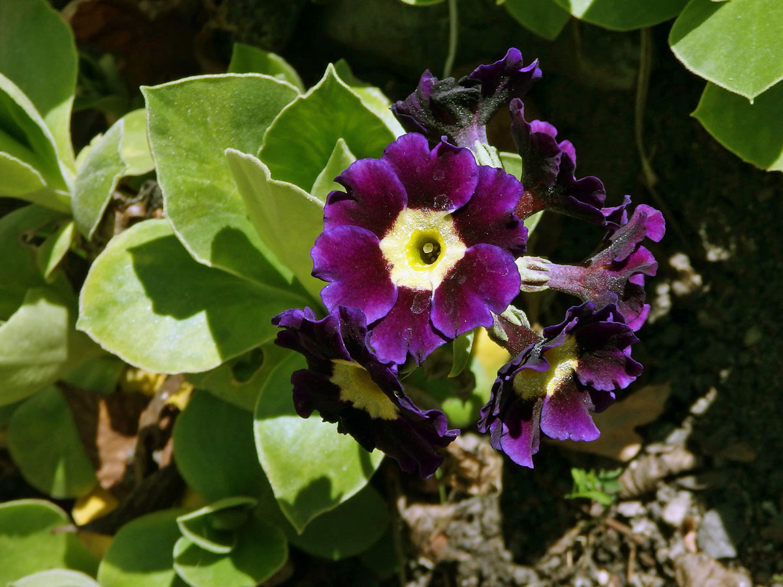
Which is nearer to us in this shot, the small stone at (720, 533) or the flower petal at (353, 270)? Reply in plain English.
Of the small stone at (720, 533) and the flower petal at (353, 270), the one in front from the camera's view is the flower petal.
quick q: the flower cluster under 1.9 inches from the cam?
No.
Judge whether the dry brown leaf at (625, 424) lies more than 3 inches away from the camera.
Yes.
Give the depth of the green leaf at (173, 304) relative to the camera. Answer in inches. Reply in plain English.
The distance from the camera to the green leaf at (173, 304) is 5.7 inches.
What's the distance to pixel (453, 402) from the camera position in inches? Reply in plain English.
Pixel (453, 402) is at a depth of 6.1 inches.
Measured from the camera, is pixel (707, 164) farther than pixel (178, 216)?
Yes.
